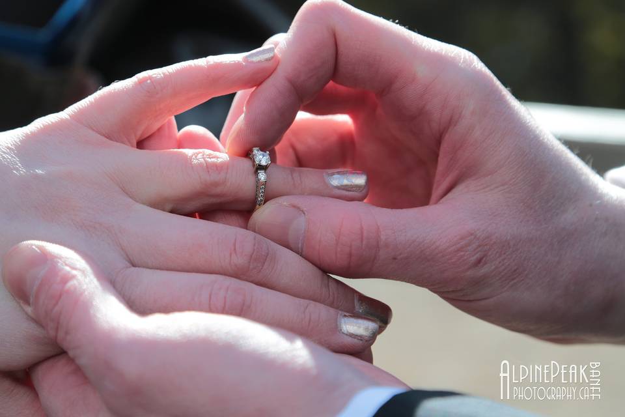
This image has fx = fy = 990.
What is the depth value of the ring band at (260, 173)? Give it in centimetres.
32.3 cm.
